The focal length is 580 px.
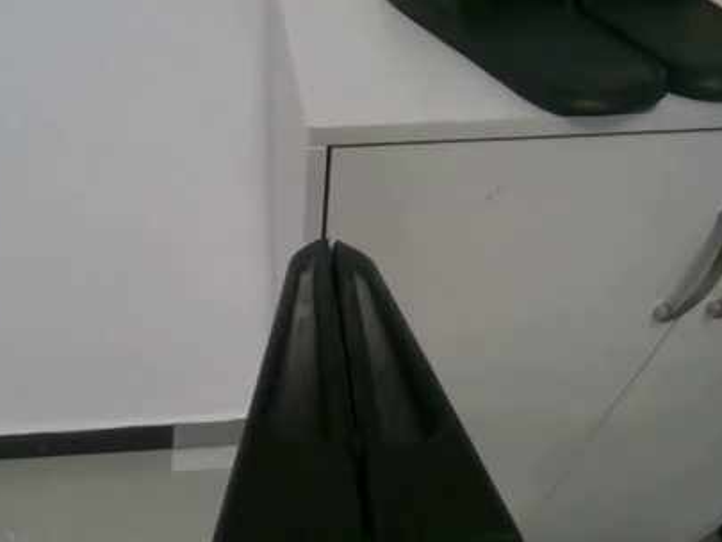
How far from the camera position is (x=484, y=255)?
308 millimetres

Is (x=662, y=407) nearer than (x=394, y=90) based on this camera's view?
No

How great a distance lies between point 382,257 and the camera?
293 mm

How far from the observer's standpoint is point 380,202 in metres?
0.268

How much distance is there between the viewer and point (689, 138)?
28.5 centimetres

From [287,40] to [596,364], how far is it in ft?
0.935

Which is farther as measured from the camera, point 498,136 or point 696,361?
point 696,361

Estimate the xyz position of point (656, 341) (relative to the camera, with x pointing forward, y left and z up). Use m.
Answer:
(0.401, -0.188, -0.046)

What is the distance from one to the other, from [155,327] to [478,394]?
413 millimetres

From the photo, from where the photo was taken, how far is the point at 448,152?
0.258 metres

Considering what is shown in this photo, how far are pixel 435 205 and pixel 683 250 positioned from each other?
15.5cm

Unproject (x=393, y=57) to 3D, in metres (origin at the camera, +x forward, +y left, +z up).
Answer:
(0.285, -0.014, 0.102)

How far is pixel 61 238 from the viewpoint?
0.557m

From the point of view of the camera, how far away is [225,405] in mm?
799

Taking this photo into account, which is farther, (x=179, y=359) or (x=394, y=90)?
(x=179, y=359)

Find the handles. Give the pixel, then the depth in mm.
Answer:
(719, 261), 336 mm

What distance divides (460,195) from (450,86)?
0.048 m

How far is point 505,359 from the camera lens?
382 millimetres
